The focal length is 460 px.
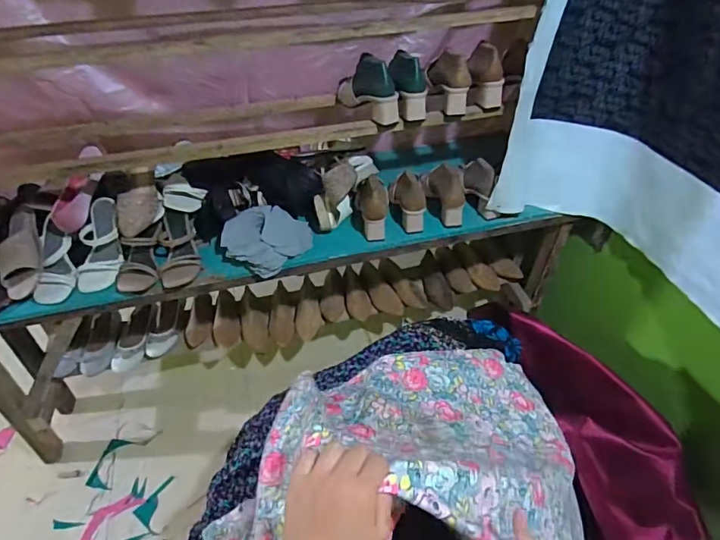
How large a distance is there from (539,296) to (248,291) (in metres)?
0.95

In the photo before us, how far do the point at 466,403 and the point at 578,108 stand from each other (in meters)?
0.78

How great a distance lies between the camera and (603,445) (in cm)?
107.1

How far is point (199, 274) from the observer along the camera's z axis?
1.06m

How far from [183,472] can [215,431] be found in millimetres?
147

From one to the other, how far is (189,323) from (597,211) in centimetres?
122.1

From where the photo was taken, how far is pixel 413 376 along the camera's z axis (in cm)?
79.0

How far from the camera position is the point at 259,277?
1057 millimetres

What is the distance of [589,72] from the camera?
1.06 m

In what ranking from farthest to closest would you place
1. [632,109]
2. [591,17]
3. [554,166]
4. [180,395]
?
[180,395] > [554,166] > [632,109] > [591,17]

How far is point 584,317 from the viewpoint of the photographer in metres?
1.35

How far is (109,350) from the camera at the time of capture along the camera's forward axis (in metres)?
1.35

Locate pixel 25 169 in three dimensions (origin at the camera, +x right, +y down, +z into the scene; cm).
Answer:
(-88.1, -26.5, 120.3)

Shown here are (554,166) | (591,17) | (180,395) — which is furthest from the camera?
(180,395)

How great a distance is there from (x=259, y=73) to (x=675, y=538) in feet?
5.04

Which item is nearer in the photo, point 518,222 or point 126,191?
point 126,191

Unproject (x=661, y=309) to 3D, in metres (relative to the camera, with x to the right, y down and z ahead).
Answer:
(0.750, 0.097, 1.139)

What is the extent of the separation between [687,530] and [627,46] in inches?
44.28

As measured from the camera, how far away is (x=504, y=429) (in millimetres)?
758

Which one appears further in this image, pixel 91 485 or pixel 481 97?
pixel 91 485

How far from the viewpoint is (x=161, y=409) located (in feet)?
4.92

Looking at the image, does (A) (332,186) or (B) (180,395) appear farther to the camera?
(B) (180,395)

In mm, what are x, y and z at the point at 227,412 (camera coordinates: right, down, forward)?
(-434, 468, 1501)
